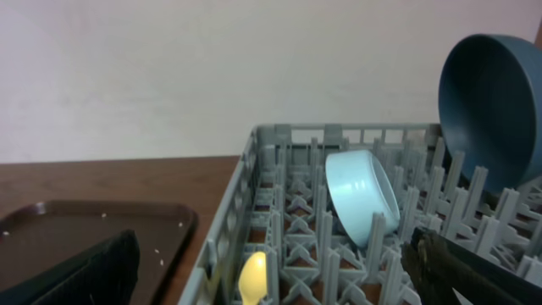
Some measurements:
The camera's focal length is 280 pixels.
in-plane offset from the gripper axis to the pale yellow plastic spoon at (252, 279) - 1.6 cm to the left, then 15.9 cm down
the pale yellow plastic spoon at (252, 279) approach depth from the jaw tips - 12.4 cm
